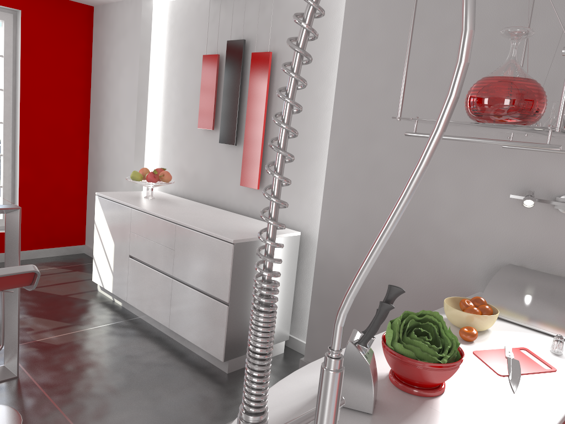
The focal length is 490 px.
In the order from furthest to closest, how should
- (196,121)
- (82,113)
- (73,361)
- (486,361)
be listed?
(82,113) > (196,121) > (73,361) > (486,361)

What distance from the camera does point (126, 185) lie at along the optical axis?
472 centimetres

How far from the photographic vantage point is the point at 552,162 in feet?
7.04

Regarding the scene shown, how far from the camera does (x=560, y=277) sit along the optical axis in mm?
2116

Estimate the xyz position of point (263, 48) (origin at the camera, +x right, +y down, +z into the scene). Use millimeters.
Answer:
(-142, -1217, 3641)

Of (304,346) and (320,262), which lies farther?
(304,346)

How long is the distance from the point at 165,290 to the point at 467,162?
2.20m

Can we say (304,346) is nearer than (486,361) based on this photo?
No

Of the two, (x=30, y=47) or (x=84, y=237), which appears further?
(x=84, y=237)

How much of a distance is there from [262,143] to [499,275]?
2.00 m

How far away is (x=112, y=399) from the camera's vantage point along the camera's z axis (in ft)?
8.88

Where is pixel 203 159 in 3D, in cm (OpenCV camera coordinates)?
(-68, -45, 421)

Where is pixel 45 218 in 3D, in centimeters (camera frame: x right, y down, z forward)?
(-245, 7, 505)

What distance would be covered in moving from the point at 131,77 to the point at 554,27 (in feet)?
11.8

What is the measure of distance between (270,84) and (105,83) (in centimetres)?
217

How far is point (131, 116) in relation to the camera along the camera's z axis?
15.1ft

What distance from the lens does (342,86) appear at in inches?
114

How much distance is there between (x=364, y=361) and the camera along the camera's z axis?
1.21m

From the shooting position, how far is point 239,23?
381cm

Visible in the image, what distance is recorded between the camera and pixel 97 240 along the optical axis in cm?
417

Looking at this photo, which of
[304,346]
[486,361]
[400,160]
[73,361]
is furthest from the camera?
[304,346]

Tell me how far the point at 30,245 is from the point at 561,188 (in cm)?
477

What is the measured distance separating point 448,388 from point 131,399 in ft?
6.38
